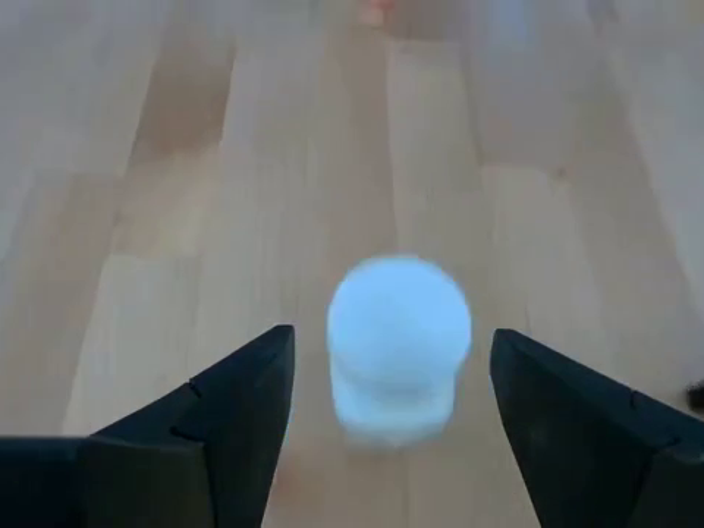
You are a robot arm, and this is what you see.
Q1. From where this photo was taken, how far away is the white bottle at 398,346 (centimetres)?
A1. 12.1 cm

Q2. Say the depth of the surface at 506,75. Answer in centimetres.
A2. 29.1 cm

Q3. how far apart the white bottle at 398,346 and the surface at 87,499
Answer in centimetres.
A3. 9.0 cm

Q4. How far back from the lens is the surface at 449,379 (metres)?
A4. 0.123 m

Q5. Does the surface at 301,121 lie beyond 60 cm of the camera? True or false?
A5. false

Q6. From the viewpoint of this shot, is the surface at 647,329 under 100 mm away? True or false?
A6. false

